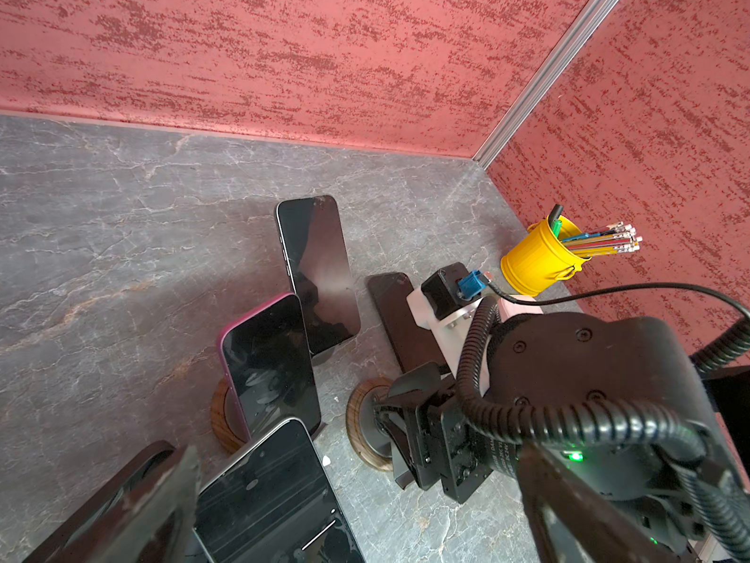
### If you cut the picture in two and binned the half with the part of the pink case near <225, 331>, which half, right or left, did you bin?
left

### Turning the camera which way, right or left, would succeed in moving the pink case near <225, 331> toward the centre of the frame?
left

